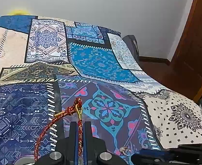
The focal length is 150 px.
Question: Could you check if the surface at (46,37) is closer to the camera than 10 inches? True or false?
Answer: false

Question: Let me know how far beyond the surface at (148,115) the surface at (162,79) sits along the viewing direction. Answer in inches. Just the number.
Answer: 59.3

Question: Tell me the depth offset from the surface at (20,154) to the surface at (125,146). Answer in inches. Just the number.
Answer: 3.2

Question: How far is the surface at (23,88) from me, looking through this camera (inches)? Just the number.
Answer: 10.6

Question: distance from camera to the surface at (167,109) (inches)? Just the number.
Answer: 14.2

